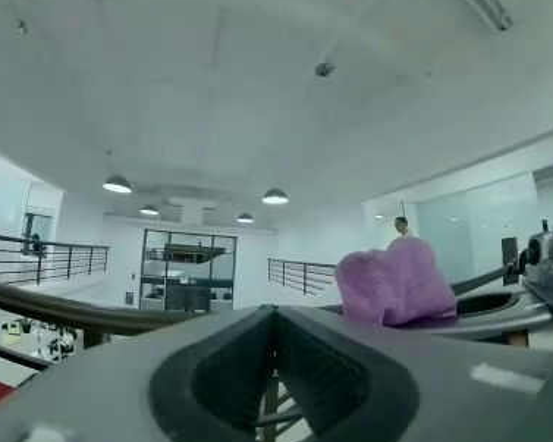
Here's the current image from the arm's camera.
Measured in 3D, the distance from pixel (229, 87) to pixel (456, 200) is 4.48 m.
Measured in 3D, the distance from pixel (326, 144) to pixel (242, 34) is 2.74 m.
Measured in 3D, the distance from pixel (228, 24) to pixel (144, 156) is 3.80 m.
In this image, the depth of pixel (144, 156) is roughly 4.61 m.
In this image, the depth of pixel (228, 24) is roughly 1.92 m.
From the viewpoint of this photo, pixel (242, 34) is 2.08 m away.
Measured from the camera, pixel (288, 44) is 2.23 m away.
